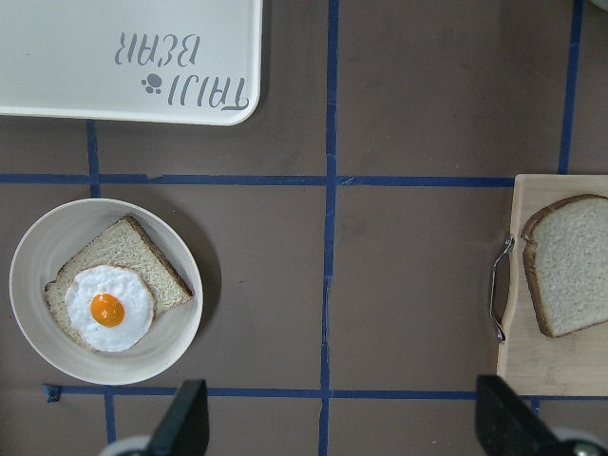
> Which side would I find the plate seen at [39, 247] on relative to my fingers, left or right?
Left.
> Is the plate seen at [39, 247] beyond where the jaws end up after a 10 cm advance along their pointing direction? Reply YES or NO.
YES.
